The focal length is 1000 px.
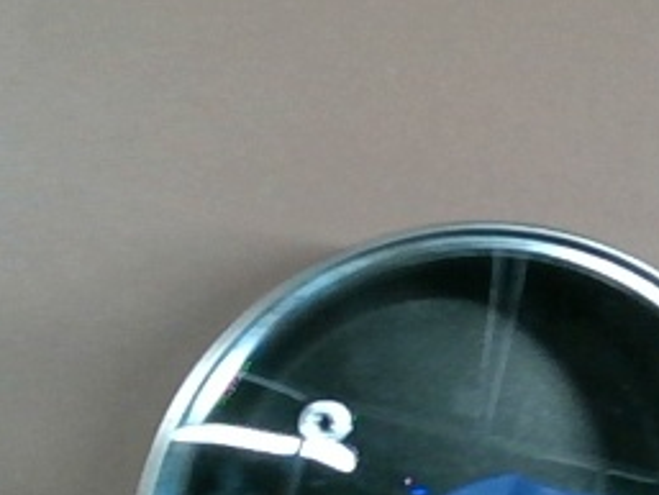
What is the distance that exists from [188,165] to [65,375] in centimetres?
7.9

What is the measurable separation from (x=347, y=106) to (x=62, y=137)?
0.304ft

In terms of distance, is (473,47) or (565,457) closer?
(565,457)

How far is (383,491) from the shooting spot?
30.6 centimetres

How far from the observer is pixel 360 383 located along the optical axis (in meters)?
0.324

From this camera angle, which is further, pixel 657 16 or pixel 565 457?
pixel 657 16

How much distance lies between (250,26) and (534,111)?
0.099 metres

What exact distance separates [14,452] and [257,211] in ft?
0.360

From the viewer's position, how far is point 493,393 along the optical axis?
321 millimetres

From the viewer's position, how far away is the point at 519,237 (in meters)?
0.241

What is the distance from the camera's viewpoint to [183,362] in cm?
33.1

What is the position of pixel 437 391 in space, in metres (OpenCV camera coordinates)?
(0.036, 0.047, 0.323)

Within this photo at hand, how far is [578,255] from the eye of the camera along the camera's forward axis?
0.244 meters

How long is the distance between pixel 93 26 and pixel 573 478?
0.709 feet

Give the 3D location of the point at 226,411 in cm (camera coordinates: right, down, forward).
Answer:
(-2.5, 4.1, 24.9)

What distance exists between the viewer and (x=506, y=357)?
1.056 feet

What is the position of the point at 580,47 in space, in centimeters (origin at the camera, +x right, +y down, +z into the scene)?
(8.7, -6.9, 34.0)

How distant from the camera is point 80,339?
0.332 metres

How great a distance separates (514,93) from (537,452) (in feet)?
0.399

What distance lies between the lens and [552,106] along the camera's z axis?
0.338m
